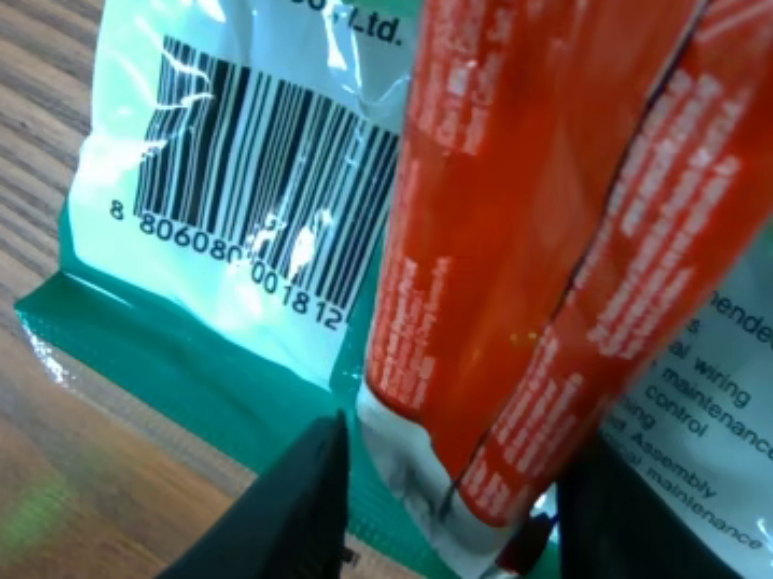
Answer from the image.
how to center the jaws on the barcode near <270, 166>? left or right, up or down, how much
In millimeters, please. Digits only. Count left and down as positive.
+25, -35

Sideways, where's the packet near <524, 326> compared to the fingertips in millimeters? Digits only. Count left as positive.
-7

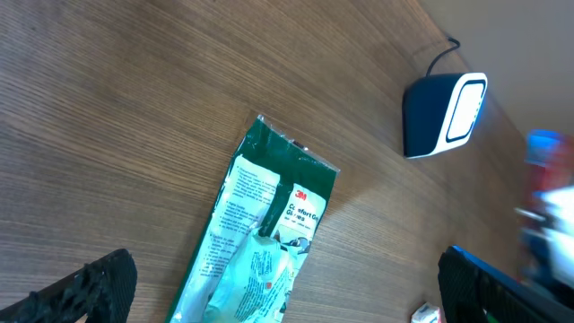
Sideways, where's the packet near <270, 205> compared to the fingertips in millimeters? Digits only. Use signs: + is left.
+17

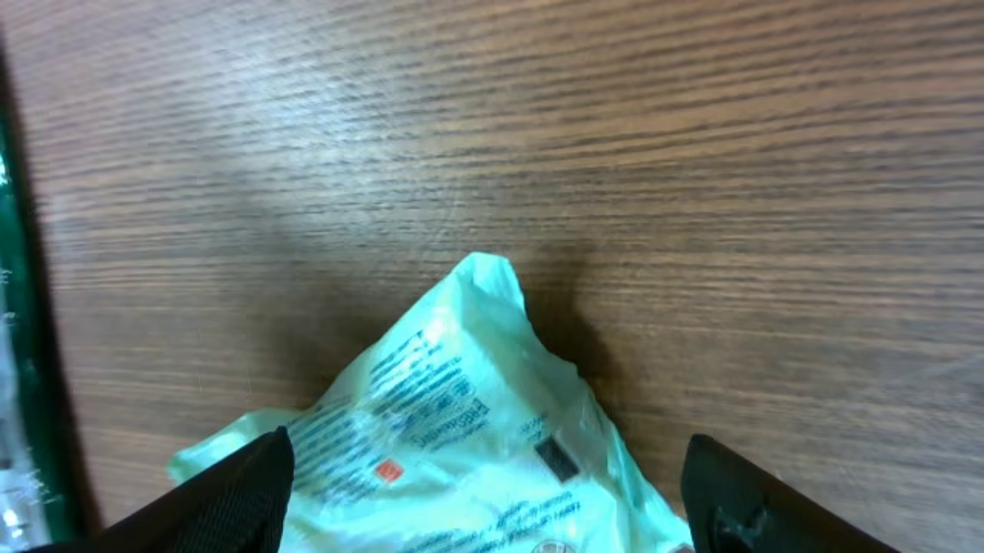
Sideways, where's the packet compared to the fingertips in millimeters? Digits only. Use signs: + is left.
+5

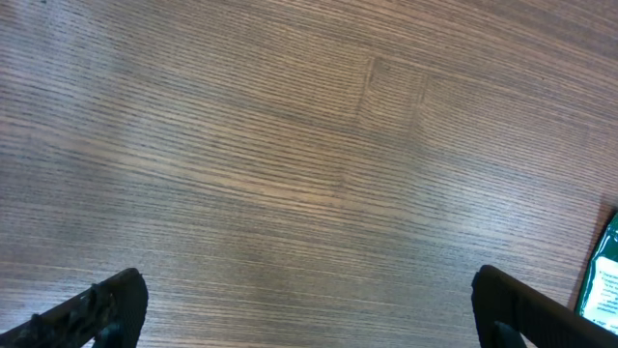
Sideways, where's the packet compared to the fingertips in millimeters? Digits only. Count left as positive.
-215

